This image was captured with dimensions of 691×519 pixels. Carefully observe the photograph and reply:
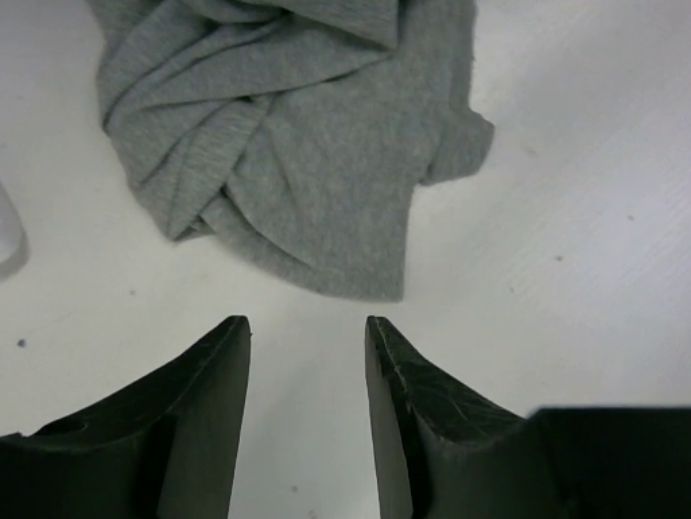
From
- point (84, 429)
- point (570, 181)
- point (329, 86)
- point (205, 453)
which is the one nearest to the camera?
point (84, 429)

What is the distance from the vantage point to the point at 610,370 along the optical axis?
297mm

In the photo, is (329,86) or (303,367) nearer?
(329,86)

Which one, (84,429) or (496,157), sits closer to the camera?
(84,429)

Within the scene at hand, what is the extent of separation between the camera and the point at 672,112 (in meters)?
0.288

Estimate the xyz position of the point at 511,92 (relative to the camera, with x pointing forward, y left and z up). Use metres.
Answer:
(0.290, -0.090, 0.091)

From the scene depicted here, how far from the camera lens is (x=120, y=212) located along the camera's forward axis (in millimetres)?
302

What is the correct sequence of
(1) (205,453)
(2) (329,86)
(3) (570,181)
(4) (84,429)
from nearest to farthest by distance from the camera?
(4) (84,429) → (1) (205,453) → (2) (329,86) → (3) (570,181)

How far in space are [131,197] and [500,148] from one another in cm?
21.1

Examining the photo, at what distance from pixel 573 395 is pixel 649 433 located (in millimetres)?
293

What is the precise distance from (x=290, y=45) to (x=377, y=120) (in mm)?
57

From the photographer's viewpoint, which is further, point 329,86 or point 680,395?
point 680,395

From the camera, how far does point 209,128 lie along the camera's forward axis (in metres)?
0.266

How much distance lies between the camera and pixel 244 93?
0.859 feet

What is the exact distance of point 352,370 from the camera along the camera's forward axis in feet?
0.992

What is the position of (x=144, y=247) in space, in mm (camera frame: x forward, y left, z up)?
(303, 117, 7)

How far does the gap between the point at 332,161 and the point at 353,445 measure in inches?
6.41

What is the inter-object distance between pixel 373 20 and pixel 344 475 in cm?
24.4

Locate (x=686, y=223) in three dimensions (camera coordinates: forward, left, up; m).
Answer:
(0.291, -0.185, 0.020)

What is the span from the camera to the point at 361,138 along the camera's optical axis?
0.859 feet

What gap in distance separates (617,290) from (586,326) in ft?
0.085

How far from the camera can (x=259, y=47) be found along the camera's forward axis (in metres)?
0.260

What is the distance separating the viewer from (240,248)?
0.284 metres
